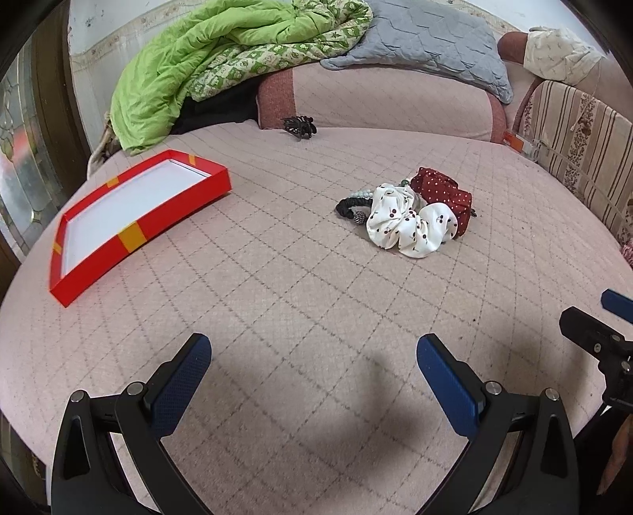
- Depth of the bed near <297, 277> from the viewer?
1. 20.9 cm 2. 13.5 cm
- 1
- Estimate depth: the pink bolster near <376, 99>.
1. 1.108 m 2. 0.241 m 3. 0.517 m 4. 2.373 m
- 3
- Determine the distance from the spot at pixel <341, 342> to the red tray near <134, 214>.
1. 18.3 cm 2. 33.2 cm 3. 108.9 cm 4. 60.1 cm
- 2
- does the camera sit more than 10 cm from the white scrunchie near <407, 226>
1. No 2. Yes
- 2
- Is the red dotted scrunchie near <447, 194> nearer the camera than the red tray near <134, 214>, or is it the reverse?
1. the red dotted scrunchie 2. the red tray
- 1
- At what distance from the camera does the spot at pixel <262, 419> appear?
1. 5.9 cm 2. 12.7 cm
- 2
